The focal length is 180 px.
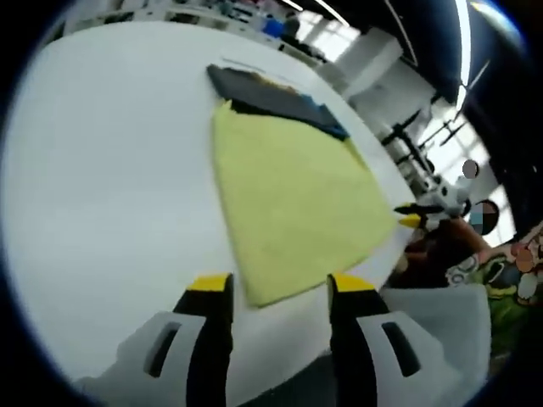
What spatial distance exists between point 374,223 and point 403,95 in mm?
4956

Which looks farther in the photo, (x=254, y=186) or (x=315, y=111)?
(x=315, y=111)

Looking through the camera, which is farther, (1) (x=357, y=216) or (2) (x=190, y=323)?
(1) (x=357, y=216)

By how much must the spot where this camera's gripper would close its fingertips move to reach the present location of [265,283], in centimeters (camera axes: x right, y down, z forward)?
(-0.7, 1.6, 0.7)

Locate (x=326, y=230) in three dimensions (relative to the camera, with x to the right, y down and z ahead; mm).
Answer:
(55, 36, 201)

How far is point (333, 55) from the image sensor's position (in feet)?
11.758

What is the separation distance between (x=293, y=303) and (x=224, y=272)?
64 mm

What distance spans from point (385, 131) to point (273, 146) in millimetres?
2189

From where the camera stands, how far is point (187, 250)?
0.113 metres

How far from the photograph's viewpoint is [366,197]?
0.311m

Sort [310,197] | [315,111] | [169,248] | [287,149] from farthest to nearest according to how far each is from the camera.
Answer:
[315,111]
[287,149]
[310,197]
[169,248]

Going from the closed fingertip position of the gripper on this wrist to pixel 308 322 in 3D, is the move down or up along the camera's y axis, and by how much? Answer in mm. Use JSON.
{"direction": "down", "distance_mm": 58}

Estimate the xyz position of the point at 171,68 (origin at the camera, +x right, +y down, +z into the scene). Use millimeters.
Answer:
(-189, -232, 212)

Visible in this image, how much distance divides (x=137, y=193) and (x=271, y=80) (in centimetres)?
38.0

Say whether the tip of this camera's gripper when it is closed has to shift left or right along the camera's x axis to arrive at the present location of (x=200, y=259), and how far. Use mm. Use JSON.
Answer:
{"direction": "left", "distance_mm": 53}

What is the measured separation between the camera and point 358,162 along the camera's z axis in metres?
0.377

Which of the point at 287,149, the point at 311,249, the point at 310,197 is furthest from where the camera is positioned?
the point at 287,149

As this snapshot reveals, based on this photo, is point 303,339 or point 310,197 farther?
point 310,197

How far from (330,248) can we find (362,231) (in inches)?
3.43

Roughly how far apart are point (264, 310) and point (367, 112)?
16.809 ft

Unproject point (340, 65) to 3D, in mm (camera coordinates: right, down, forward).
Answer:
(1486, -3201, 3252)

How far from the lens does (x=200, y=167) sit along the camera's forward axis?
15.4 cm

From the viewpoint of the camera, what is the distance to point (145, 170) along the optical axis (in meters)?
0.121

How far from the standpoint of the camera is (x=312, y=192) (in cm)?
22.2

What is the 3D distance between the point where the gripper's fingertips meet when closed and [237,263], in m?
0.029

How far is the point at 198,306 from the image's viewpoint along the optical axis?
0.069m

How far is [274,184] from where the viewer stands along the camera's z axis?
0.193m
